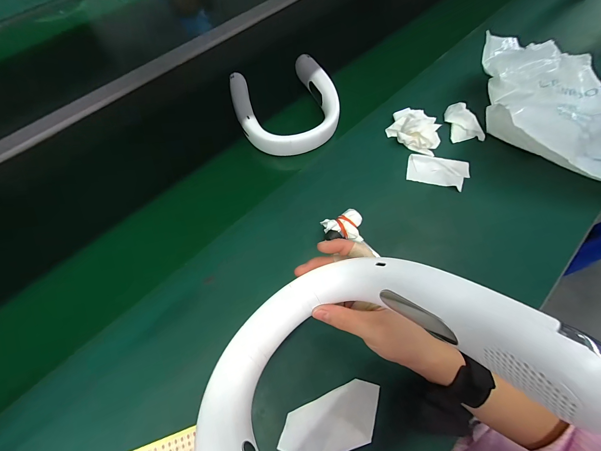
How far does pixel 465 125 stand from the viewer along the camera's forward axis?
486mm

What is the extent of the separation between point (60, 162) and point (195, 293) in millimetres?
502

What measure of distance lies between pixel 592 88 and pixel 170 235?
2.436ft

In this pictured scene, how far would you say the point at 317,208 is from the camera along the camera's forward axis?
43.6cm

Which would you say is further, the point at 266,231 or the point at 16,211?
the point at 16,211

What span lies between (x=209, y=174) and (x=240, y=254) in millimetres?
148

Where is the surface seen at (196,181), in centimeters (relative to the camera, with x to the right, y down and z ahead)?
(-17.5, -7.4, 45.6)

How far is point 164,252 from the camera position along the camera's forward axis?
1.363 ft

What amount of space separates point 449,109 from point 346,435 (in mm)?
541

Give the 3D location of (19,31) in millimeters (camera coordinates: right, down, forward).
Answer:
(-712, -491, 683)

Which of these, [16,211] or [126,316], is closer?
[126,316]

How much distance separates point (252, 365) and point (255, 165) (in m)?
0.34

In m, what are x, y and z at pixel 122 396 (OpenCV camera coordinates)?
(-0.217, 0.209, 0.330)

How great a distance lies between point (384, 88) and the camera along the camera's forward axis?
1.815 ft

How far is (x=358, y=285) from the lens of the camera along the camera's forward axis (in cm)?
23.0

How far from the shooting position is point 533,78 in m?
0.45

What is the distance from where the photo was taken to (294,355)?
1.119ft

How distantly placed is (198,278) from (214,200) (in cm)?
13.1

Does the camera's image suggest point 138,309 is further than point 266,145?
No

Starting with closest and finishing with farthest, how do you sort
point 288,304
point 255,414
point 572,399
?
point 572,399 → point 288,304 → point 255,414

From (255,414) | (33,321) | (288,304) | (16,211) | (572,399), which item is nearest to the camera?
(572,399)

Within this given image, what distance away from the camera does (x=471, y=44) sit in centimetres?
49.4

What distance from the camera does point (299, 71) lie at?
539mm
